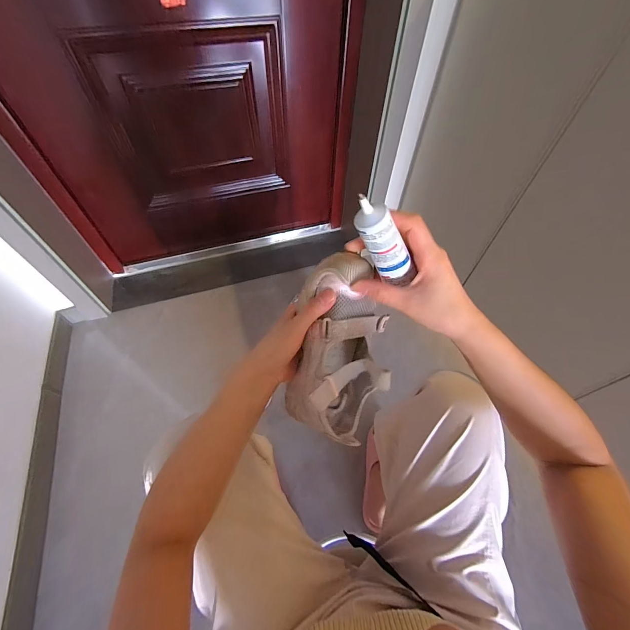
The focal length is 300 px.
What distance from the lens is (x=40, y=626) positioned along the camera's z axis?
67.0 cm

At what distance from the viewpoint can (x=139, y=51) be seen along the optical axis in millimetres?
751

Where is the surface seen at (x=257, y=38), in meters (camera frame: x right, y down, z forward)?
(-0.155, -0.748, 0.791)

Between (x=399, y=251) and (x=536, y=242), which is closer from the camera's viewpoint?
(x=399, y=251)

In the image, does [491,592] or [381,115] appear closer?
[491,592]

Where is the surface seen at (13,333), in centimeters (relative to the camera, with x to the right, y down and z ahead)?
(-87.8, 5.3, 85.7)

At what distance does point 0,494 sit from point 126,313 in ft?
1.889

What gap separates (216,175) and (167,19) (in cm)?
41.2

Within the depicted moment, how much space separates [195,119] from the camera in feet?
2.992

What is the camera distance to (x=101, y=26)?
0.684 meters

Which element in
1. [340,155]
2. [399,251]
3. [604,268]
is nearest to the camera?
[399,251]

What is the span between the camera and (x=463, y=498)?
1.421ft

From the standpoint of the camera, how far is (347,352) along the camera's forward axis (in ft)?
1.267

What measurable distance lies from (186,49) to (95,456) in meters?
1.176

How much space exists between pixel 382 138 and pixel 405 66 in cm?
17.6

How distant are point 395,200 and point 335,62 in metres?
0.472

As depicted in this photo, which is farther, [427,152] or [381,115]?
[427,152]

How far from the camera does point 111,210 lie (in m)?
1.049

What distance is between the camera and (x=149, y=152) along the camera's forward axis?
0.928m

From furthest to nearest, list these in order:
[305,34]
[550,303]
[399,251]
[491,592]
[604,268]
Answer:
[305,34], [550,303], [604,268], [491,592], [399,251]

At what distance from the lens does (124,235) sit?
112.1cm

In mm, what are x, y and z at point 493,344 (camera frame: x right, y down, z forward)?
(179, 29, 302)

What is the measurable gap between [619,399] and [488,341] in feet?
1.824
